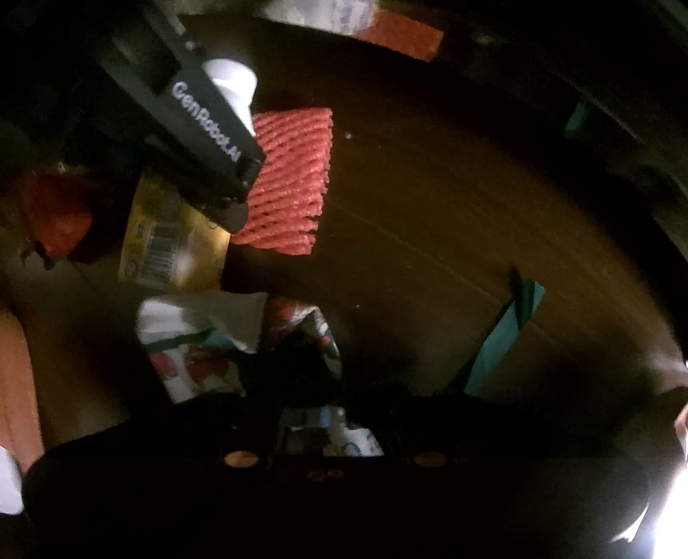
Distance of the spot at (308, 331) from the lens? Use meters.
It's roughly 0.152m from the lens.
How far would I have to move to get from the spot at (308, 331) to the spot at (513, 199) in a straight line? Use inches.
That's roughly 5.8in.
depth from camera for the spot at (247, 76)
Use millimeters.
Roughly 143mm.
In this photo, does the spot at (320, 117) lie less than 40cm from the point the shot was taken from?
yes
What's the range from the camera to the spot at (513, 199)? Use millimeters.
Approximately 175mm.
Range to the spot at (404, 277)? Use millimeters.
Somewhere near 182mm.
